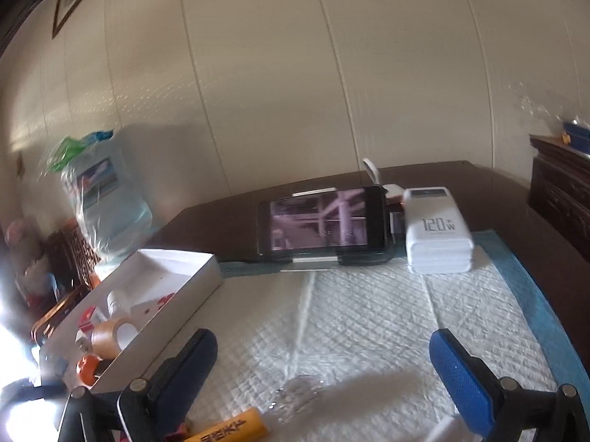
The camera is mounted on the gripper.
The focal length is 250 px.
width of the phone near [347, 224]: 7.4 cm.
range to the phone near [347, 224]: 27.1 cm.
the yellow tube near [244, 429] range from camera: 13.5 cm.
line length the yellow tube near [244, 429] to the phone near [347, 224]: 21.7 cm.
